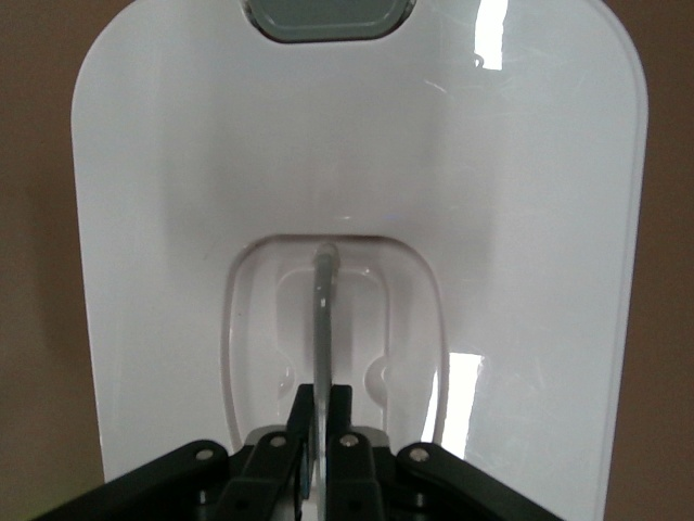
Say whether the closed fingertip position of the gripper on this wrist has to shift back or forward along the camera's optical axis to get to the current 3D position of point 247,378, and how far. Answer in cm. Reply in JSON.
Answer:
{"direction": "forward", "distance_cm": 2.2}

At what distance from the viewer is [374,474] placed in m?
0.100

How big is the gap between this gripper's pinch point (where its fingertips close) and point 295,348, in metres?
0.033

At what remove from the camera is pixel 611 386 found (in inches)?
6.41

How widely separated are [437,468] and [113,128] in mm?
184

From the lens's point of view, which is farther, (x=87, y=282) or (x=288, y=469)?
(x=87, y=282)

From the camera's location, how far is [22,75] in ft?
1.237

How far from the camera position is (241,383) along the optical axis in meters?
0.187

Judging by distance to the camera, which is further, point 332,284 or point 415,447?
point 332,284

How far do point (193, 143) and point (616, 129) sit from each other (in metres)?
0.157

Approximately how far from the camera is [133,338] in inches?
7.37

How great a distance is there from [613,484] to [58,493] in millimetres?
594

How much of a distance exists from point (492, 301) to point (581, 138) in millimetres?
66

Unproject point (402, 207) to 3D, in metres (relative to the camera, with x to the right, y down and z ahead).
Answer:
(0.020, -0.022, 0.161)

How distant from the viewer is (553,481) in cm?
17.2

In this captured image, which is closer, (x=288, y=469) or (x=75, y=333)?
(x=288, y=469)

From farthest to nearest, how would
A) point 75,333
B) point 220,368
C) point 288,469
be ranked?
point 75,333, point 220,368, point 288,469

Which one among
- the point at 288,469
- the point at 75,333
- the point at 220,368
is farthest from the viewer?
the point at 75,333

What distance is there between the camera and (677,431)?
34.1 cm

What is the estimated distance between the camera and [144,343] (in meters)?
0.187

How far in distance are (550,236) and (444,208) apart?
0.040 m

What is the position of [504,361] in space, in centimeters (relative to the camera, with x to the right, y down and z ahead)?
(6.1, 3.8, 16.5)

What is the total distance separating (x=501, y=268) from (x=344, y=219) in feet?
0.207

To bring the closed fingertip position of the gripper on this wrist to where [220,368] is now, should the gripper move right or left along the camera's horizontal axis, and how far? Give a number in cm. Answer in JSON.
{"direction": "left", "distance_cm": 4.7}

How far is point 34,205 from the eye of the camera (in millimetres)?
406

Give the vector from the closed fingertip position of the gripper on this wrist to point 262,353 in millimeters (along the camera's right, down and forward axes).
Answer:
(-28, -24, 18)

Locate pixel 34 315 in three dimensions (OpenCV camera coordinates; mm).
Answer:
(-332, 53, 437)
